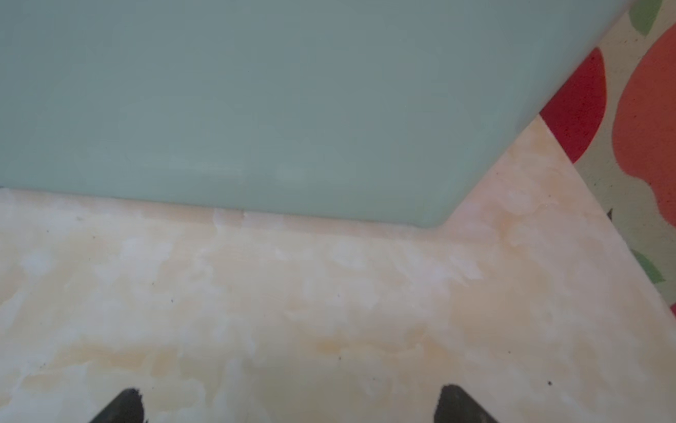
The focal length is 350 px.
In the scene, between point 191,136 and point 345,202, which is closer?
point 191,136

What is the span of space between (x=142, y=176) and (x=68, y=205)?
0.052 metres

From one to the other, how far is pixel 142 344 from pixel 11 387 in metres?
0.051

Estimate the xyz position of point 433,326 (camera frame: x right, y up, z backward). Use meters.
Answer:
(0.049, -0.057, -0.193)

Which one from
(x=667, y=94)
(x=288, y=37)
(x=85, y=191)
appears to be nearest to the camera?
(x=288, y=37)

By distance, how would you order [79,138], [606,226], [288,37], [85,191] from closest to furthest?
[288,37], [79,138], [85,191], [606,226]

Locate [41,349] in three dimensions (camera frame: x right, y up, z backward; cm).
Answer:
(-13.1, -5.7, -13.5)

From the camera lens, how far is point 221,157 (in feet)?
0.558

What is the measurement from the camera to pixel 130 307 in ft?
0.511

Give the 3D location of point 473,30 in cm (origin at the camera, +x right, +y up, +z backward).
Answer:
(4.7, 6.1, -13.3)

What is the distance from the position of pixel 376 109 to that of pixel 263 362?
0.120 m

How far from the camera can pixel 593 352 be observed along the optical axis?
0.210 metres

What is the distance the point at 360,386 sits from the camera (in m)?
0.163

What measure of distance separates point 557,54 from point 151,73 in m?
0.160

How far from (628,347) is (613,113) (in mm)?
237

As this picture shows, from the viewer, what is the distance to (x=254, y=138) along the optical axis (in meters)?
0.162

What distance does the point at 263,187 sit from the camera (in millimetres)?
190

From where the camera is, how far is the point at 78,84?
131 mm

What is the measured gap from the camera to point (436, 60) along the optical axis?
0.140m

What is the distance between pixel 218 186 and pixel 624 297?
25.6 cm

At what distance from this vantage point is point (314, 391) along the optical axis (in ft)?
0.513

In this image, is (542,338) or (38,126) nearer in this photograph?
(38,126)
